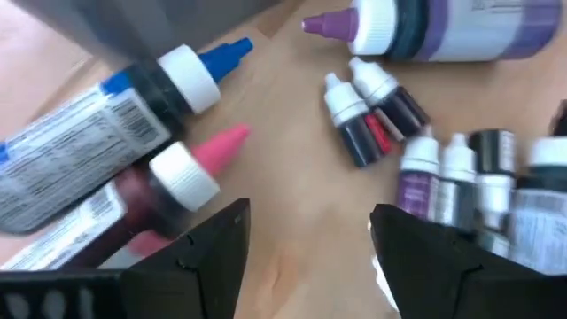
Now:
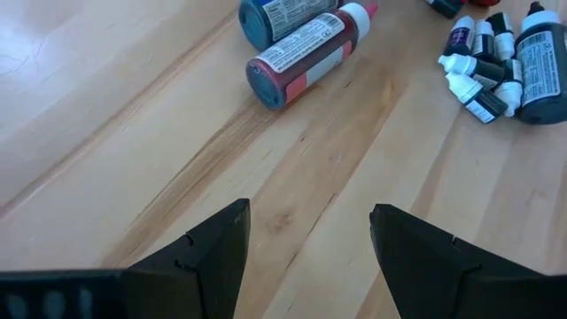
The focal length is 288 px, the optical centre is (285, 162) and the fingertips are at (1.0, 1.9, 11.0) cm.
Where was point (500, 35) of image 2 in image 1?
[489, 179]
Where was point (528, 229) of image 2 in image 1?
out of view
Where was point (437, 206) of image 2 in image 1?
out of view
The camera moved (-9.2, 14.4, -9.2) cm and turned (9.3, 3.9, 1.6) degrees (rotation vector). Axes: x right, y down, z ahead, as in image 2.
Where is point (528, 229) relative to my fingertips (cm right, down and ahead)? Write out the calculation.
Same point in image 1: out of view, so can't triangulate
Depth: about 19.5 cm
Right of the camera: about 16.7 cm
Down from the camera: about 4.7 cm
Offset = (right, down, depth) - fingertips = (16.7, 4.7, 19.5) - (1.0, 1.9, 11.0) = (15.7, 2.8, 8.5) cm
Between the fingers? no
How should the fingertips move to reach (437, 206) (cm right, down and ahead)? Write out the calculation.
Same point in image 1: out of view, so can't triangulate
Depth: about 19.0 cm
Right of the camera = (x - centre x) * depth / focal length = (437 - 285) * 19.0 / 288 = 10.0 cm
Down from the camera = (y - centre y) * depth / focal length = (206 - 162) * 19.0 / 288 = 2.9 cm
Offset = (right, down, depth) - fingertips = (10.0, 2.9, 19.0) - (1.0, 1.9, 11.0) = (9.0, 1.0, 8.0) cm
Between the fingers? no
